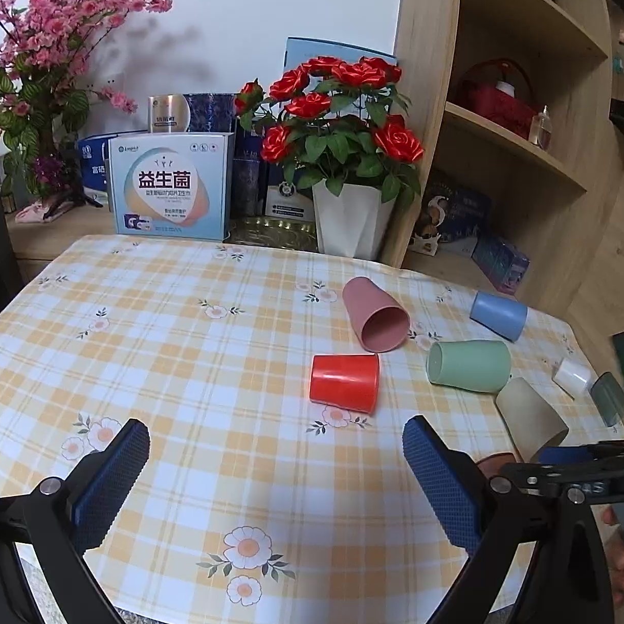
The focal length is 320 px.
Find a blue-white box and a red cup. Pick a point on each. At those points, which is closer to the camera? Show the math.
Blue-white box: at (172, 186), depth ≈ 60.1 cm
Red cup: at (346, 383), depth ≈ 30.0 cm
Compare the depths: 30.0 < 60.1
Closer: red cup
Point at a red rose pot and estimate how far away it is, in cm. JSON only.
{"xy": [343, 143], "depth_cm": 38.3}
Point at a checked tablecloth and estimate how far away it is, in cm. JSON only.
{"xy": [184, 378], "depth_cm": 34.1}
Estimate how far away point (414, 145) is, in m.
0.380
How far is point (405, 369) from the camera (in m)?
0.390
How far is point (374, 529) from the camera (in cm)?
22.9
